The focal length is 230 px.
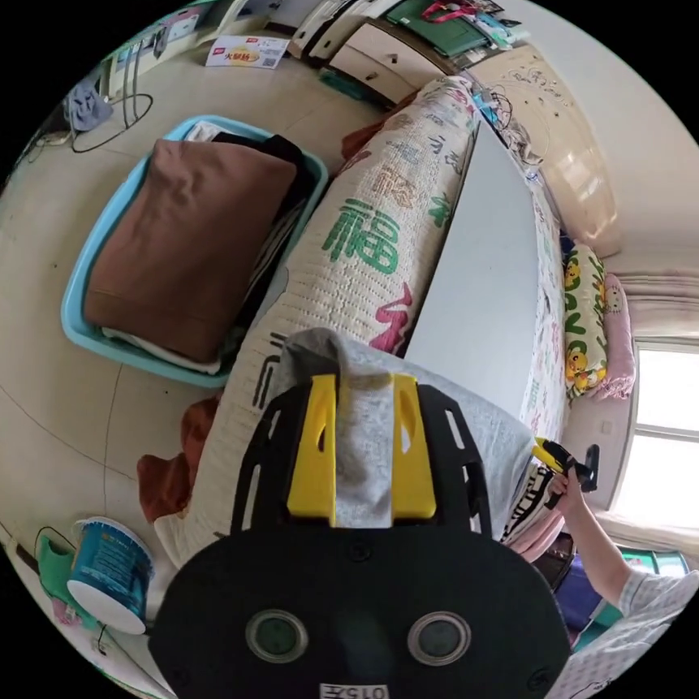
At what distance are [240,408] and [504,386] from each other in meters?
0.51

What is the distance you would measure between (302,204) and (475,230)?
38.0 cm

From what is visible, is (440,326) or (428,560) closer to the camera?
(428,560)

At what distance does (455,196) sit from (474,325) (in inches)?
11.30

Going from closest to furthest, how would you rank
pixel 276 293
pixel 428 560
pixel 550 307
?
pixel 428 560 < pixel 276 293 < pixel 550 307

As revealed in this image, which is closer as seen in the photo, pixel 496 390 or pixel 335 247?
pixel 335 247

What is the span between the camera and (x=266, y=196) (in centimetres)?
35.0

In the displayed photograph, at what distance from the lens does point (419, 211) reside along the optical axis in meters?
0.34

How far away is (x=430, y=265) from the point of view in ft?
1.08

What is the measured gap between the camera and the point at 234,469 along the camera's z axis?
0.19m

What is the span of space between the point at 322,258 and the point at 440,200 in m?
0.29

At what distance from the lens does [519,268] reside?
53.4 cm

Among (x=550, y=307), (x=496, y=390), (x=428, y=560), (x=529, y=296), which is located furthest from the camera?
(x=550, y=307)

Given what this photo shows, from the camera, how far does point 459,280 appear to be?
0.35 meters

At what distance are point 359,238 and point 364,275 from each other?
52mm

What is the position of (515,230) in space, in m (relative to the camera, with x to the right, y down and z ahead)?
(0.510, -0.390, 0.549)

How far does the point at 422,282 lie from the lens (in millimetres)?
314

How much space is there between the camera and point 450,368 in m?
0.33

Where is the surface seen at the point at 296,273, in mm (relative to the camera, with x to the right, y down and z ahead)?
(-61, -87, 252)

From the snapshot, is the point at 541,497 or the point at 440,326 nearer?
the point at 440,326

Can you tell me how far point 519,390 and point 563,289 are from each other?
1.18m

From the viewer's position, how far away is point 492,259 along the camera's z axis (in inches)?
16.87

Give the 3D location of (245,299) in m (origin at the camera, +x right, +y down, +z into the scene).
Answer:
(-0.201, -0.098, 0.415)
